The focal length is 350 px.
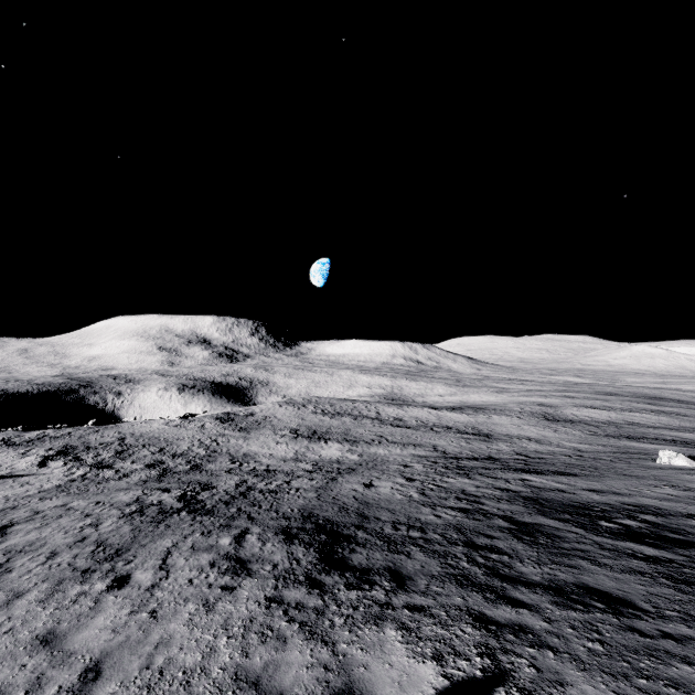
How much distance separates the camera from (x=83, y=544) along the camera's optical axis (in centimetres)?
1100

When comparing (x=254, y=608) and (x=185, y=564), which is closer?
(x=254, y=608)

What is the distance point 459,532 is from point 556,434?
4160cm

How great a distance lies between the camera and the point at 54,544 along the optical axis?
11108 millimetres

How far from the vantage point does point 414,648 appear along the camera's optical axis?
561 centimetres

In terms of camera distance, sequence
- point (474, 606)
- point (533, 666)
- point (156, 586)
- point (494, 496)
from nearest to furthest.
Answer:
1. point (533, 666)
2. point (474, 606)
3. point (156, 586)
4. point (494, 496)

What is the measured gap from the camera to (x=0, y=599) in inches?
305

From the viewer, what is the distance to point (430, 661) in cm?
528

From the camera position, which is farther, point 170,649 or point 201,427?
point 201,427

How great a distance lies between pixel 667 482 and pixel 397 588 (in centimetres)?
1924

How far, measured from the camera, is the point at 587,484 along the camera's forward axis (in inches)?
718

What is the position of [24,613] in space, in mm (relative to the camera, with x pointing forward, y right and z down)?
(7112, -6557, 5450)

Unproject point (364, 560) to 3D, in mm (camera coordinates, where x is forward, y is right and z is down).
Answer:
(9212, 441, 5641)

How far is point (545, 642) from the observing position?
556cm

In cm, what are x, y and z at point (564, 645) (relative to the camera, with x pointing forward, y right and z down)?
(547, 336, 467)

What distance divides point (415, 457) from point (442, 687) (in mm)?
26815

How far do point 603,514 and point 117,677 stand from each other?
1508 centimetres

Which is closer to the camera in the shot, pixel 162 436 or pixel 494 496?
pixel 494 496

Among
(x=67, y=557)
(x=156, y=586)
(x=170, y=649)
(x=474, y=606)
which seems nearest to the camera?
(x=170, y=649)

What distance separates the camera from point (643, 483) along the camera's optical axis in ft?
60.2

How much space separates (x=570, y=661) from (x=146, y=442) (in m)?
39.7

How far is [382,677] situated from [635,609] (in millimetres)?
5090

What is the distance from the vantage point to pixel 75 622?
6.74m
